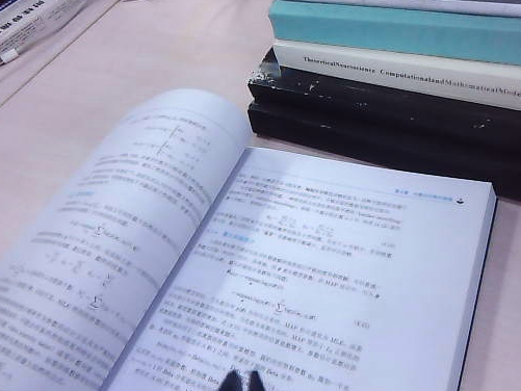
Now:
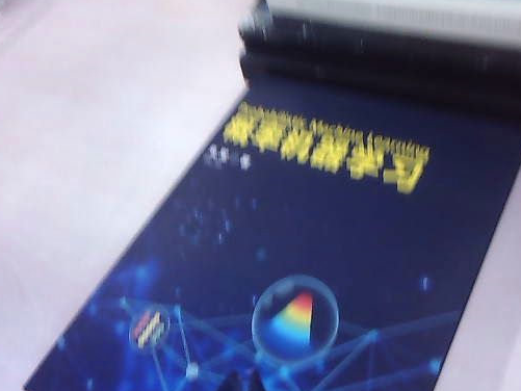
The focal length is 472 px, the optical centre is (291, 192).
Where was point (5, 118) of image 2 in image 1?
[17, 156]
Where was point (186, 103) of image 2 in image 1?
hidden
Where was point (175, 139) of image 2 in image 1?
hidden
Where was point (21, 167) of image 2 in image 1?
[30, 206]
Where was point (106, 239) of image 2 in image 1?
hidden
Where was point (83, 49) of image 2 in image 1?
[96, 93]
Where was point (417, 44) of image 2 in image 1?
[417, 103]
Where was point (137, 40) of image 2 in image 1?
[149, 86]
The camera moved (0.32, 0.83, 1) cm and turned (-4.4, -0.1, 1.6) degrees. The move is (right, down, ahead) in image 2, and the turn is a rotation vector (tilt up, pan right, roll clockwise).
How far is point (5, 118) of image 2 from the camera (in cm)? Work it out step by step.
Match in image 1: (17, 156)
Lens distortion: small
With the camera's turn undone = (17, 156) rotated by (4.4, 0.1, -1.6) degrees = (14, 127)
Shift in x = 14 − 5 = 9 px, too small to triangulate
Estimated depth ≈ 45.4 cm
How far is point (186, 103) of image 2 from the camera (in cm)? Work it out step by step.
Match in image 1: hidden, so can't triangulate
Estimated depth ≈ 40.3 cm
